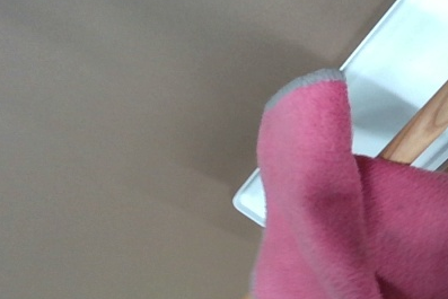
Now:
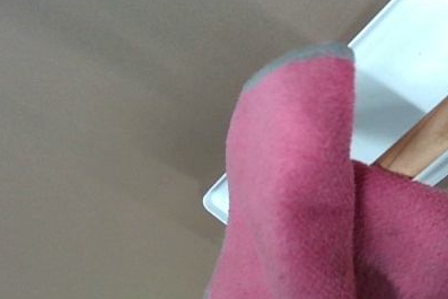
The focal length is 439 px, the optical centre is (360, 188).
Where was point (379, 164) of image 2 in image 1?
[382, 156]
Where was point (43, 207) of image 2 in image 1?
[94, 218]
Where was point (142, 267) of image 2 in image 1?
[183, 265]
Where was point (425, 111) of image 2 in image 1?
[416, 109]
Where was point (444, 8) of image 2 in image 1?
[427, 20]
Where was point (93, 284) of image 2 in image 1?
[140, 284]
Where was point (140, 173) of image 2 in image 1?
[177, 181]
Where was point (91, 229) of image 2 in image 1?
[137, 235]
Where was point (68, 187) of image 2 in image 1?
[115, 199]
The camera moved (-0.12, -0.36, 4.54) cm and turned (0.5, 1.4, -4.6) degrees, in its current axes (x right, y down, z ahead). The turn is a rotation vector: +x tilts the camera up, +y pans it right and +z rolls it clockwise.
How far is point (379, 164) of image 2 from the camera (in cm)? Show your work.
Same point in image 1: (382, 156)
Lens distortion: small
Corrected for the turn = (382, 156) rotated by (-0.5, -1.4, 4.6) degrees = (374, 161)
Disparity in x = 374 - 379 = -5 px, too small to triangulate
Depth ≈ 16.5 cm
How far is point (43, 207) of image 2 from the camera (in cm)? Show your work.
Same point in image 1: (94, 218)
Lens distortion: small
Corrected for the turn = (94, 218) rotated by (-0.5, -1.4, 4.6) degrees = (77, 200)
Disparity in x = 77 - 43 = 34 px
Pixels from centre = 77 - 360 = -283 px
Depth = (focal length × move right - pixels from centre × move ahead) / disparity = (439 × (-0.12) - (-283) × 4.54) / 34 = (-52.68 - (-1284.82)) / 34 = 1232.14 / 34 = 36.2 cm
